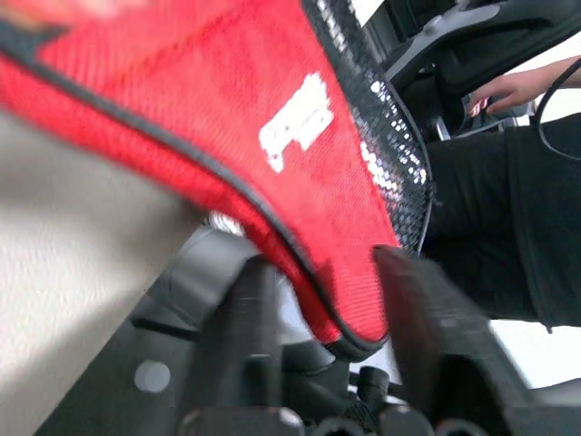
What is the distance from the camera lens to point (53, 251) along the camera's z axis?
0.255 ft

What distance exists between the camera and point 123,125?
6.7cm

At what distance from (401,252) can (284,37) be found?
2.85 inches

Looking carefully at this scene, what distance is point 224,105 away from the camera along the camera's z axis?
3.24 inches

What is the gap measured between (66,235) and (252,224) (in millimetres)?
42

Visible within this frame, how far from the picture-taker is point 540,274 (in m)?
0.629

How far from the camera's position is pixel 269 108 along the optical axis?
9.9cm

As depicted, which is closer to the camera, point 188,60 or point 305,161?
point 188,60

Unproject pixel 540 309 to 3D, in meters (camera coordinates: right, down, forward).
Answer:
(0.453, 0.162, 0.636)

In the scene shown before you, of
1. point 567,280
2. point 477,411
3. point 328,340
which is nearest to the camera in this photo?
point 477,411

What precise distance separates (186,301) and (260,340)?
11.51 inches

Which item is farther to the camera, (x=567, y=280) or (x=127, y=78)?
(x=567, y=280)

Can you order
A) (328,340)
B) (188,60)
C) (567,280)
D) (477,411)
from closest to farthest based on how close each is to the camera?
(477,411)
(188,60)
(328,340)
(567,280)

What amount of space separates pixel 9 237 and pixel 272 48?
8.0cm

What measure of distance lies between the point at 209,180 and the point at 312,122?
0.054 metres

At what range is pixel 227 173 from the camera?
7.6 centimetres

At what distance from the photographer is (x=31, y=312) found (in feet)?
0.241

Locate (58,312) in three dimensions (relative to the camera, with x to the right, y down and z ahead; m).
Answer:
(-0.051, 0.020, 0.077)

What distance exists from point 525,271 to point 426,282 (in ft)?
2.305

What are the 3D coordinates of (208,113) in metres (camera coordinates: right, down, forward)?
(-0.018, -0.023, 0.077)

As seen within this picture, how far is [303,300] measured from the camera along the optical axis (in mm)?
97

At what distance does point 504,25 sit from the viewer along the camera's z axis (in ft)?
2.196

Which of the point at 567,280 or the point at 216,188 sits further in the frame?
the point at 567,280
